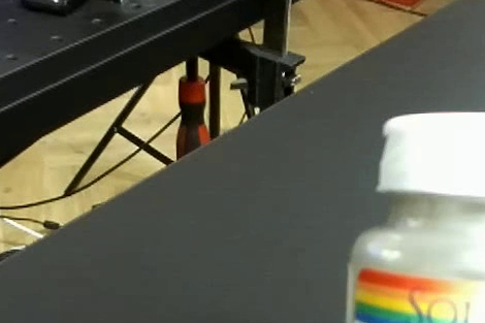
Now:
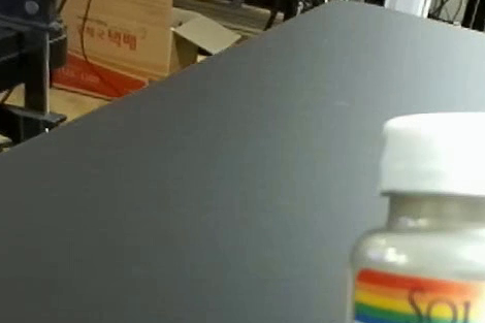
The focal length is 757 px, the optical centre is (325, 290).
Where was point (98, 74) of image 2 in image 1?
out of view
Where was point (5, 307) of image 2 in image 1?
out of view
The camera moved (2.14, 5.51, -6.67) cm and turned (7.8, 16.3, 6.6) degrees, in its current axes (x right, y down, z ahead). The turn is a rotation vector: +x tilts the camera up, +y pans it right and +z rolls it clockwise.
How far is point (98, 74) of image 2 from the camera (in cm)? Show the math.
Match in image 1: out of view, so can't triangulate
Estimated depth: about 254.5 cm
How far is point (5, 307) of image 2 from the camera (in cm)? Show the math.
Match in image 1: out of view, so can't triangulate
Estimated depth: about 28.0 cm
